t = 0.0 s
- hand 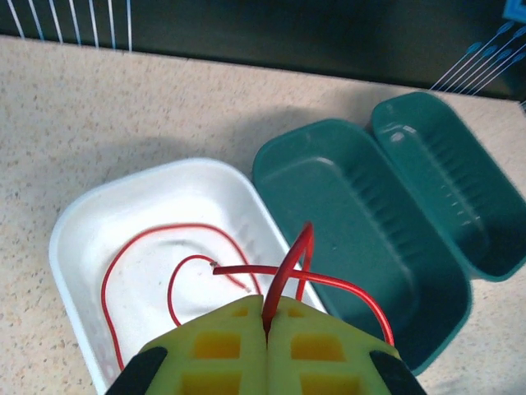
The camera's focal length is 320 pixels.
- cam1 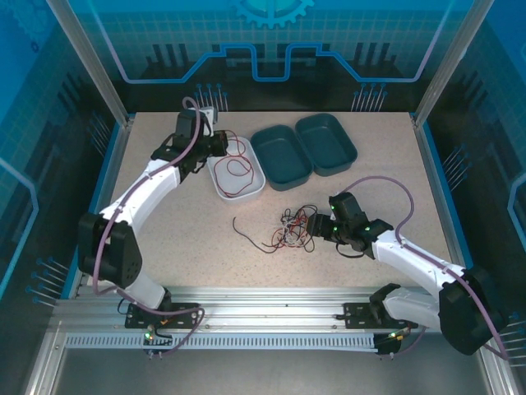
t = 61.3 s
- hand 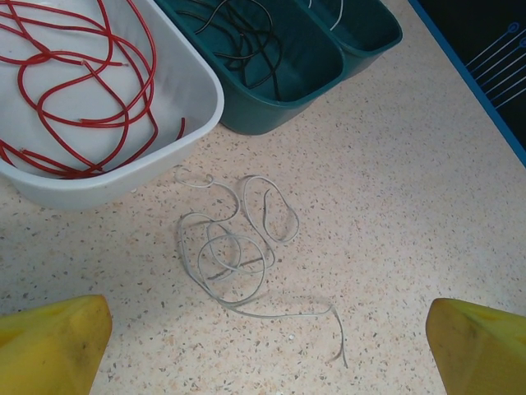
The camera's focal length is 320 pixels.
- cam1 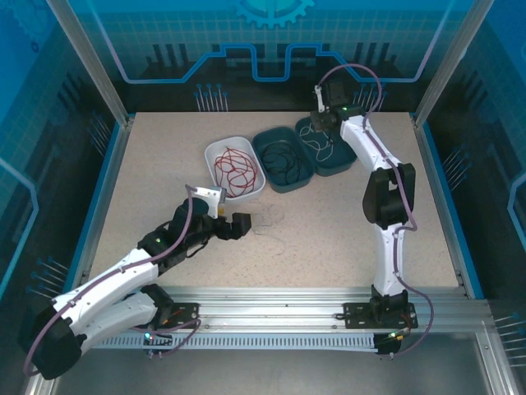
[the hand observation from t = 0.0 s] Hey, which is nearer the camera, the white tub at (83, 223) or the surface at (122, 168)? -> the white tub at (83, 223)
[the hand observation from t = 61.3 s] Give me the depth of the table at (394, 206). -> about 37.5 centimetres
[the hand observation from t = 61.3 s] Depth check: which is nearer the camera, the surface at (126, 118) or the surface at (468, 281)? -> the surface at (126, 118)
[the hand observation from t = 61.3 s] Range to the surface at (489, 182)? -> about 48.9 centimetres
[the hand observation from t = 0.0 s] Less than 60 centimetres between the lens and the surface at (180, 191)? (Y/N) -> Y
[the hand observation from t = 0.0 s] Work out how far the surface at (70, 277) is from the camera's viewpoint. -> about 22.1 centimetres
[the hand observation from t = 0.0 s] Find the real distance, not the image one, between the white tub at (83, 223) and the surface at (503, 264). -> about 43.9 centimetres
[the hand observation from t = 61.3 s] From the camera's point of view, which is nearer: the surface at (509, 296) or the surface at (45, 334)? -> the surface at (45, 334)
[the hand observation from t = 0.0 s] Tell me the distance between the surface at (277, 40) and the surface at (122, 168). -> about 25.8 centimetres
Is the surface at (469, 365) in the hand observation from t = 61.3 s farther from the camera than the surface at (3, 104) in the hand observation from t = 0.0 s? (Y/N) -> N
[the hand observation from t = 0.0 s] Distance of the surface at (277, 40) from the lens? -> about 41.7 centimetres
